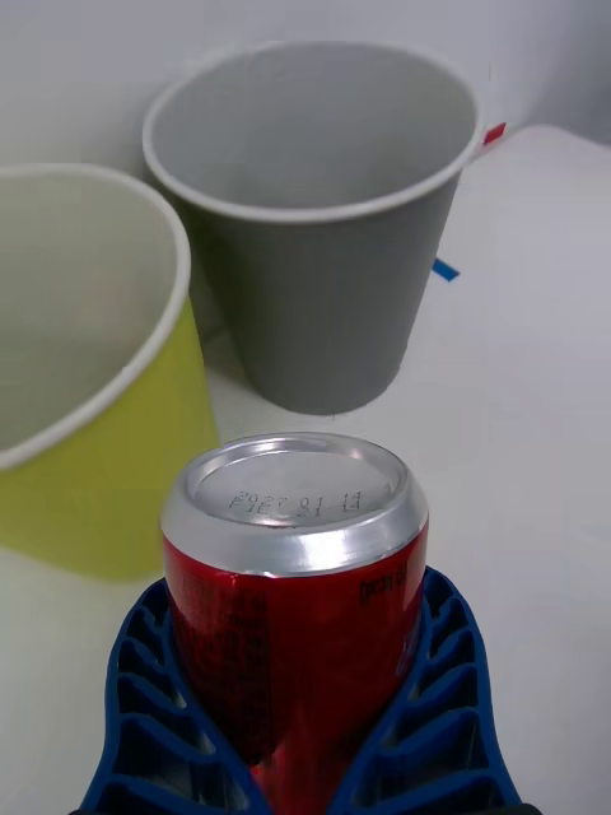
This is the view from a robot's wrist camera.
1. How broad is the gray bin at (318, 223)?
7.3 inches.
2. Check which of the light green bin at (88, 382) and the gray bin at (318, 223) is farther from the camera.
The light green bin.
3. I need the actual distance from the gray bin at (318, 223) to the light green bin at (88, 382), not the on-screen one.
9.5 inches.
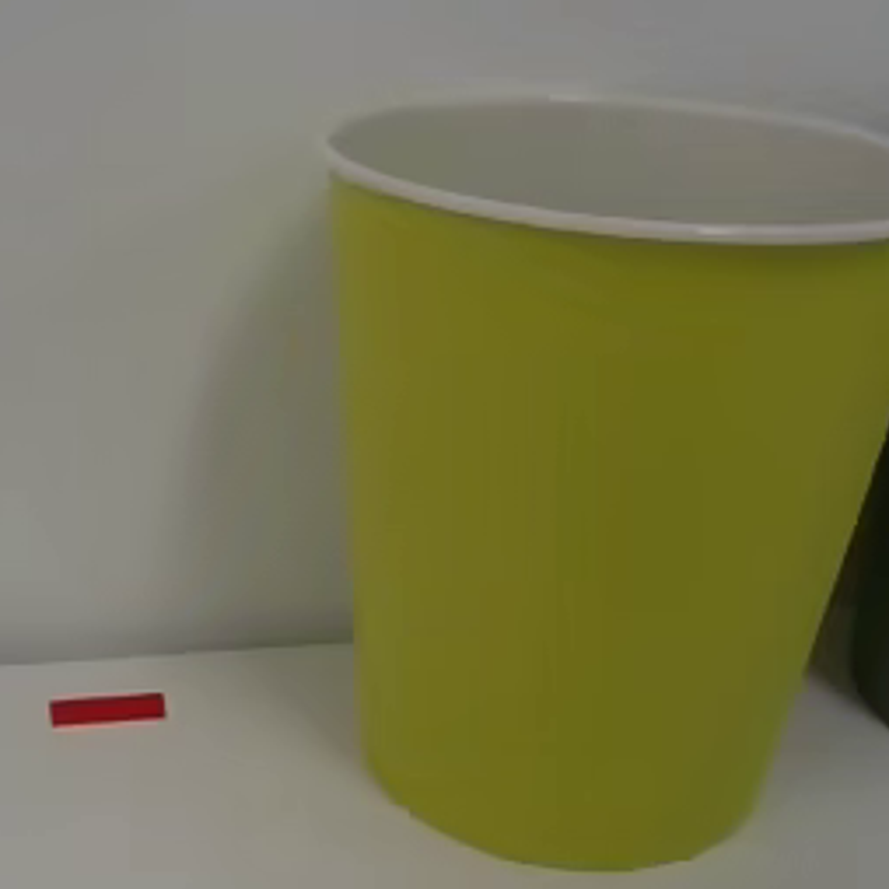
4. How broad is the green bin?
6.5 inches.
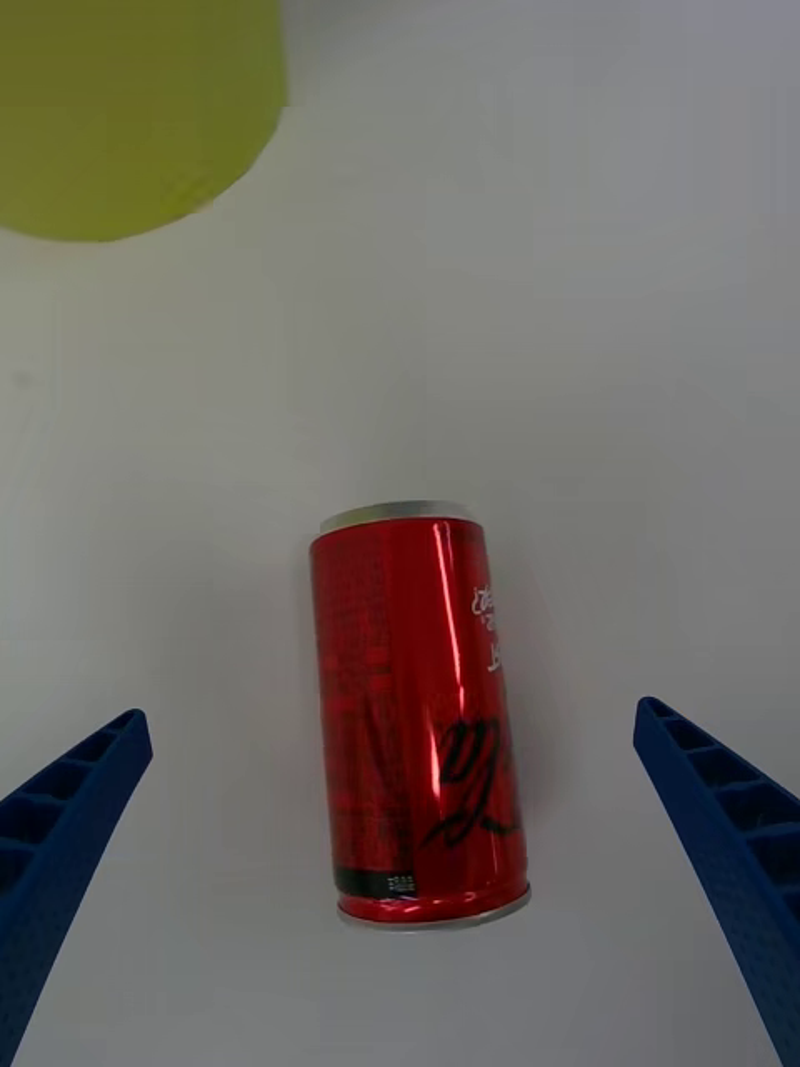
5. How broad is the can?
2.0 inches.
